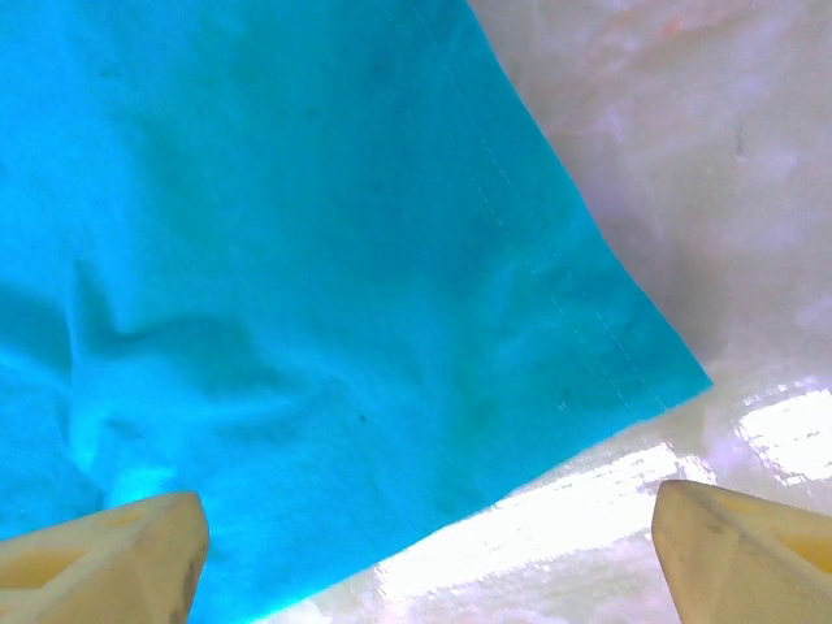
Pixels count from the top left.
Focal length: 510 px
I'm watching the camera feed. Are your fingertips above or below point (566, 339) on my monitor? below
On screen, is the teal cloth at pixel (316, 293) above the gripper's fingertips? yes
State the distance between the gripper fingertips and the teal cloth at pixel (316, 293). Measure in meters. 0.076
